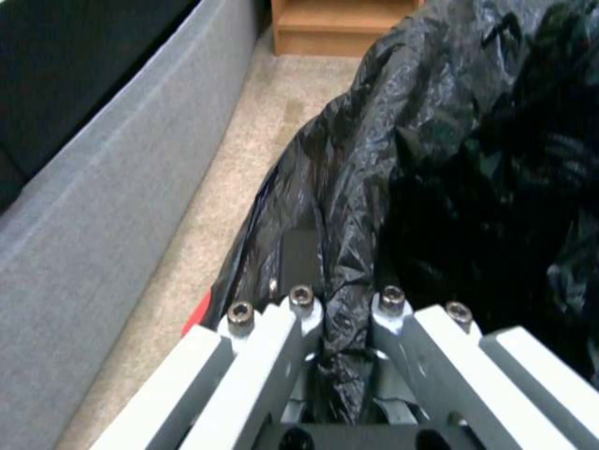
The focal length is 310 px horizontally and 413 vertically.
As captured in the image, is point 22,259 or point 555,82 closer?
point 555,82

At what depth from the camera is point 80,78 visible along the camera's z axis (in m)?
0.368

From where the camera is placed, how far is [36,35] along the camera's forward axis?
12.19 inches

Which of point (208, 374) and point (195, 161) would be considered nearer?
point (208, 374)

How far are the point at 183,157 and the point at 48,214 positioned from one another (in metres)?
0.236

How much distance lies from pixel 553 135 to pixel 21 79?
448 mm

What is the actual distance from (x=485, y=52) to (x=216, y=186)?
512 mm

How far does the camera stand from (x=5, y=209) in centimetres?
29.7

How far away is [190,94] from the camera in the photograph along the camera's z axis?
533mm

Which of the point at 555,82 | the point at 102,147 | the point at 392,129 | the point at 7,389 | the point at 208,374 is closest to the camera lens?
the point at 208,374

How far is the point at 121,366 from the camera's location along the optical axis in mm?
399

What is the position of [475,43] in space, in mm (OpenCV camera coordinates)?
(84, -66, 146)

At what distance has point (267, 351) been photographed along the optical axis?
0.257 feet

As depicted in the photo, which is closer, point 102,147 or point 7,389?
point 7,389

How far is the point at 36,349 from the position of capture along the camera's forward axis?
310 millimetres

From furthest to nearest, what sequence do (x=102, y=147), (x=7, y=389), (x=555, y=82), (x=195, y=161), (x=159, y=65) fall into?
1. (x=195, y=161)
2. (x=159, y=65)
3. (x=102, y=147)
4. (x=7, y=389)
5. (x=555, y=82)

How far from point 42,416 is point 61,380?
2.9 centimetres

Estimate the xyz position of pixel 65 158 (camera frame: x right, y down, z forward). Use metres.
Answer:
(-0.271, -0.057, 0.346)

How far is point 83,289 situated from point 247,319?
0.361 meters

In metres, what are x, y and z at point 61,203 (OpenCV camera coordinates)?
(-0.255, -0.017, 0.320)

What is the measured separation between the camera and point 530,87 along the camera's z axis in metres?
0.159

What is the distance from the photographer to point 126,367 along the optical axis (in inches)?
15.69

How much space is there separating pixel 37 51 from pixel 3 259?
16.3cm
